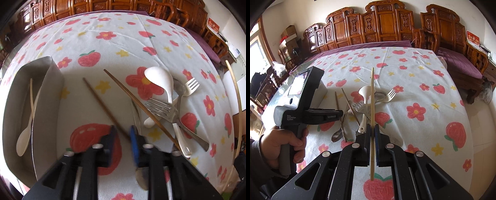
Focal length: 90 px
[INFO] depth of the surface at <391, 55>: 18.6 in
[INFO] farther target (the surface at <353, 61>, the light wooden chopstick located at <372, 107>): the surface at <353, 61>
[INFO] front-most of the surface at <294, 75>, the surface at <320, 143>: the surface at <320, 143>
[INFO] depth to the surface at <341, 39>: 45.6 in
